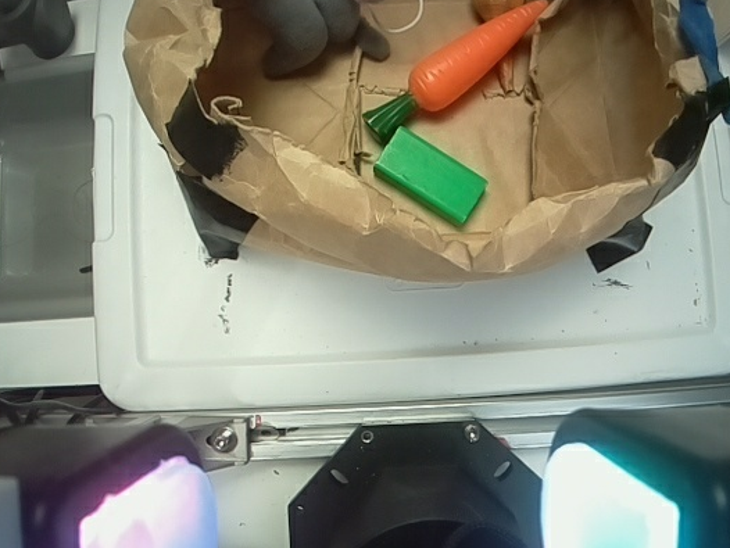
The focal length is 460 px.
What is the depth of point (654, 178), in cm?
15.8
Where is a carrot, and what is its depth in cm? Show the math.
Position in the image: (454, 68)
Endpoints: (468, 32), (493, 67)
Apparent span = sqrt((493 - 468)^2 + (67 - 32)^2) = 43 px
Actual span: about 2.5 cm
Distance from the camera = focal length * actual span / apparent span = 460 * 2.5 / 43 = 26.7 cm
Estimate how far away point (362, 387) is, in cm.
28.2
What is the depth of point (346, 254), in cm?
17.7
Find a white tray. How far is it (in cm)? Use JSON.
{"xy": [262, 329], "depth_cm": 28.7}
